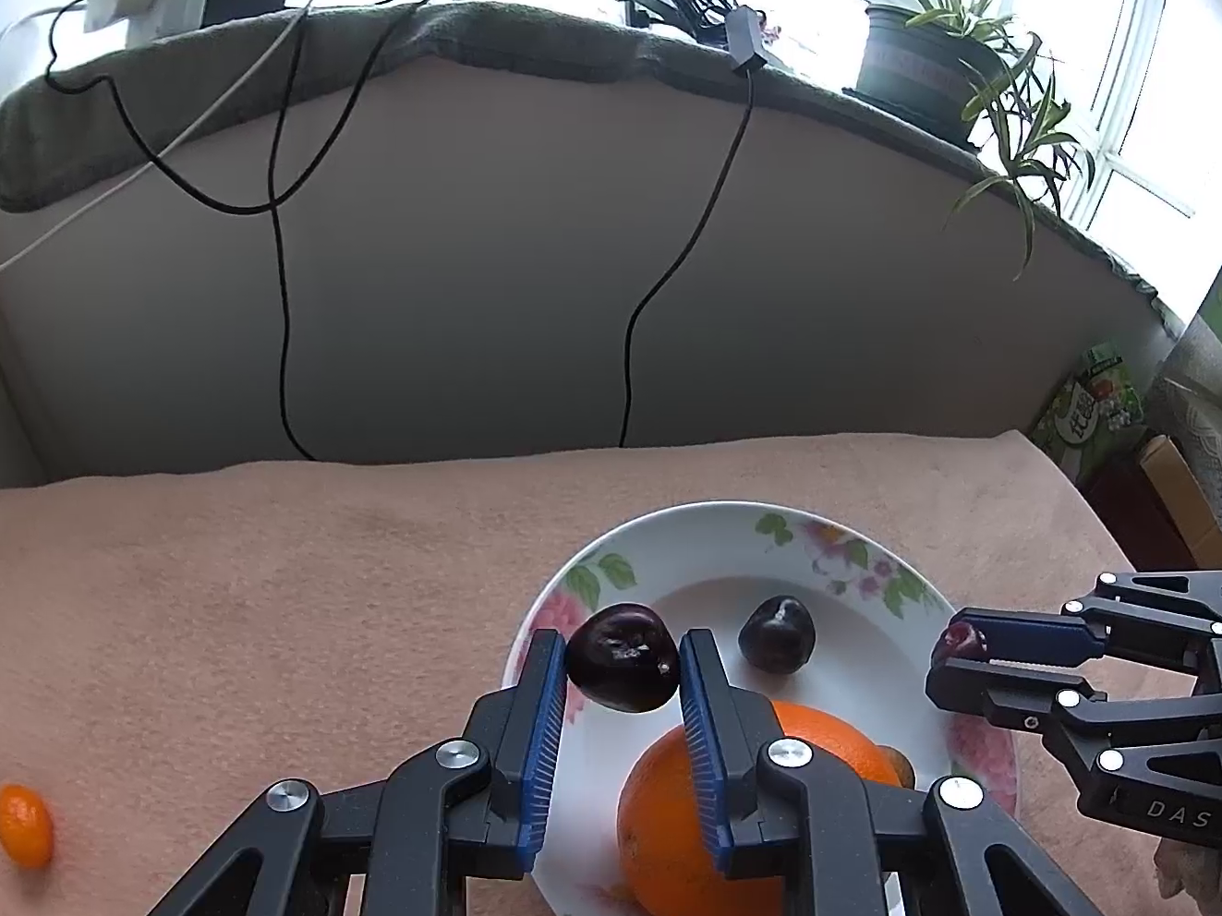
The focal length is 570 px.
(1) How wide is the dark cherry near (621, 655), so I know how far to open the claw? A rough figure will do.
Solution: 2cm wide.
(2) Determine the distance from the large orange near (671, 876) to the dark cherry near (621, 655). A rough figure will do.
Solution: That's roughly 5cm.
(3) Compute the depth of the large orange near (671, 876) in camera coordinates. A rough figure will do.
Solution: Close to 10cm.
